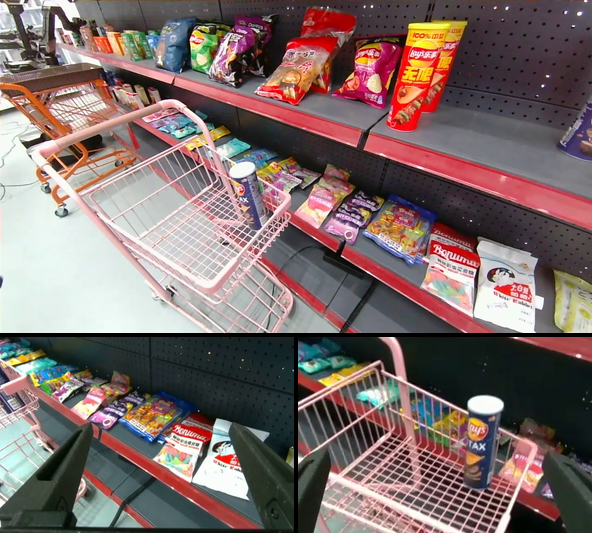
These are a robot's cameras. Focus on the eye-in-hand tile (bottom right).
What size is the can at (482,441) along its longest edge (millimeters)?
approx. 212 mm
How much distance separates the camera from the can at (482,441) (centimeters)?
approx. 54.9 cm
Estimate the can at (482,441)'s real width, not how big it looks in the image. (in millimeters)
approx. 57 mm
